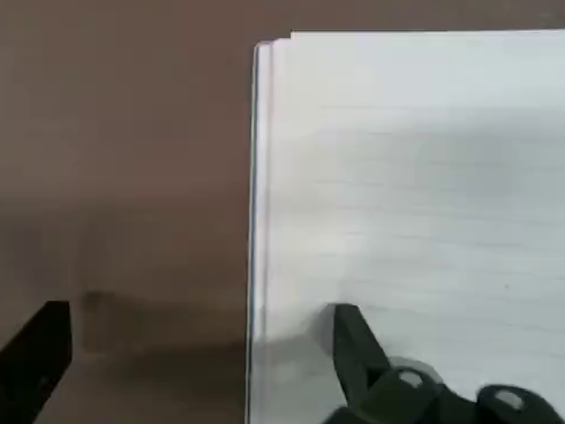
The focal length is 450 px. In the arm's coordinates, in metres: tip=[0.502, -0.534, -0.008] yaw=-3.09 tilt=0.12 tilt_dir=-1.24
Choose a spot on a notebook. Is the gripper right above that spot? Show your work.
Notebook: at (424, 160)
Where the gripper would land: (204, 309)
Gap right in the picture ≈ 0.071 m
Gap up in the picture ≈ 0.051 m
Picture right, in the arm's axes = (cos(yaw), sin(yaw)) = (cos(-3.09), sin(-3.09)) = (-0.999, -0.052)
Picture up, in the arm's axes = (-sin(yaw), cos(yaw)) = (0.052, -0.999)
Move = gap right * picture right + gap up * picture up = 0.071 * (-0.999, -0.052) + 0.051 * (0.052, -0.999) = (-0.068, -0.055) m
New position = tip + move = (0.502, -0.534) + (-0.068, -0.055) = (0.434, -0.589) m
Length of the move = sqrt((-0.068)^2 + (-0.055)^2) = 0.087 m
Lined up (within 0.02 m)? 0.087 >= 0.02, so no
